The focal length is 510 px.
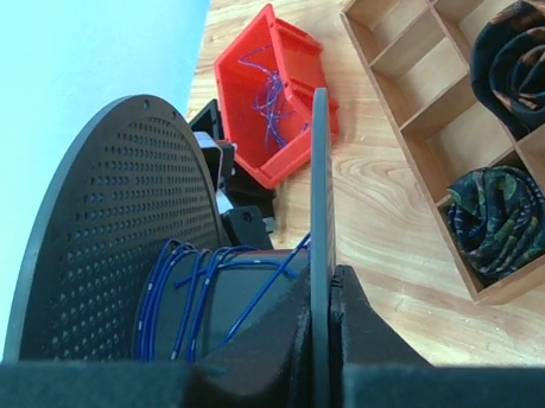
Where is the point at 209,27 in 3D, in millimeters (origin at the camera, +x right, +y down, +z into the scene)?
(-100, -293, 877)

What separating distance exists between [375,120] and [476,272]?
0.738 ft

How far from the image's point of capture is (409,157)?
444 millimetres

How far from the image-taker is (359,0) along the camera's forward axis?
53.5 centimetres

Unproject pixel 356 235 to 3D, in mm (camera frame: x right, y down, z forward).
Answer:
(93, 34, 545)

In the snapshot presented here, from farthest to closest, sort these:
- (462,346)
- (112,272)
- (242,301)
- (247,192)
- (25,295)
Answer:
(247,192) → (462,346) → (242,301) → (112,272) → (25,295)

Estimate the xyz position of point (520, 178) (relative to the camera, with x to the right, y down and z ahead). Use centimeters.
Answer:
(18.2, -1.9, 35.1)

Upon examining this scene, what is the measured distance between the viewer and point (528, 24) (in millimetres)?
356

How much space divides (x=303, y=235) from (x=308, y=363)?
1.717 ft

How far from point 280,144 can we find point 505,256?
1.164 ft

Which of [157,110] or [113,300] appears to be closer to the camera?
[113,300]

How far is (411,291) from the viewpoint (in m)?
0.477

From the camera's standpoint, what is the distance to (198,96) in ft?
2.863

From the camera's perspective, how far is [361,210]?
1.786ft

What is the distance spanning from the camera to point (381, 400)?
0.031 meters

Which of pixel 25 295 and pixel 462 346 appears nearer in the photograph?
pixel 25 295

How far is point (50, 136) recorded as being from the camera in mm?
828

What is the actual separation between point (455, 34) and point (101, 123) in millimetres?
386

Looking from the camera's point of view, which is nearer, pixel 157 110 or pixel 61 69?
pixel 157 110

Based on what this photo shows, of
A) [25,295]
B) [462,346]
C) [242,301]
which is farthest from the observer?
[462,346]

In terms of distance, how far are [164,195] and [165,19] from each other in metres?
0.794

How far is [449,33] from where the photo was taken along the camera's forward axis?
431mm
